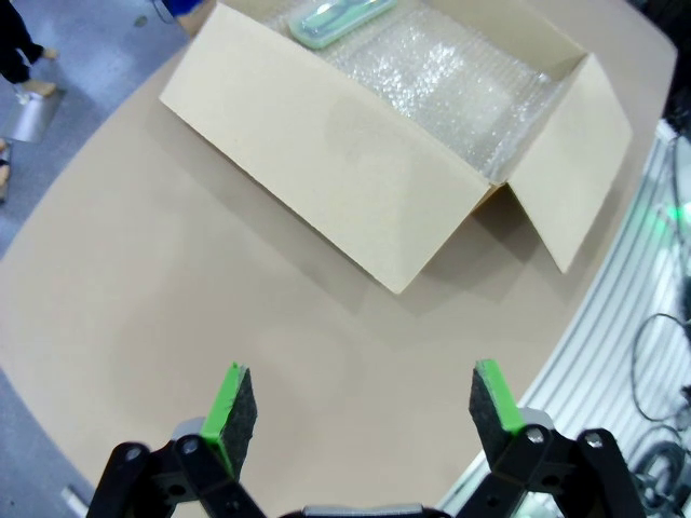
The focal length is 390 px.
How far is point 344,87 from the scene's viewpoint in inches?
12.79

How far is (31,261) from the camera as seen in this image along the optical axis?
37.5 centimetres

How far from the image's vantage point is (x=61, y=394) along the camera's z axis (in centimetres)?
34.9

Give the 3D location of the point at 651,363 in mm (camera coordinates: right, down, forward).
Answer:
(556, 178, 539)

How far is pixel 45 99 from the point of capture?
142.5cm

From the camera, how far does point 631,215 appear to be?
58.3 cm

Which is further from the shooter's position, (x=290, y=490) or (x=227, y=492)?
(x=290, y=490)

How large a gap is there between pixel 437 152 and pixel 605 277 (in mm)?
448

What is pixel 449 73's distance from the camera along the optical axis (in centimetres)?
43.6

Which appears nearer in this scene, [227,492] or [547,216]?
[227,492]

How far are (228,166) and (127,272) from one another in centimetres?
16.1

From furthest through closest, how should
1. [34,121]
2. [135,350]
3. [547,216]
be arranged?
1. [34,121]
2. [135,350]
3. [547,216]

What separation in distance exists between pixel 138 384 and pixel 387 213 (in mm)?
307

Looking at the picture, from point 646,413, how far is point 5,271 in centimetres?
103.1

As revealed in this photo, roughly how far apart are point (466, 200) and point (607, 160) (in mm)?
208

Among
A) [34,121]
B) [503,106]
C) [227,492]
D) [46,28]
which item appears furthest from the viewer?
[46,28]

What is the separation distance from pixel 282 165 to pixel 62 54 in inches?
83.65

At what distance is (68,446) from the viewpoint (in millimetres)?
338

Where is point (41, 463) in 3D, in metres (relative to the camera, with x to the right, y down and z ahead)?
(-1.269, 0.830, 1.118)

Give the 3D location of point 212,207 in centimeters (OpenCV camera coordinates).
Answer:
(-14.2, -6.1, 40.0)

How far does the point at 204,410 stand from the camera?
0.36m

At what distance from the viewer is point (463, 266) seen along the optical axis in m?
0.40

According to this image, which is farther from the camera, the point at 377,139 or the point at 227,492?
the point at 377,139
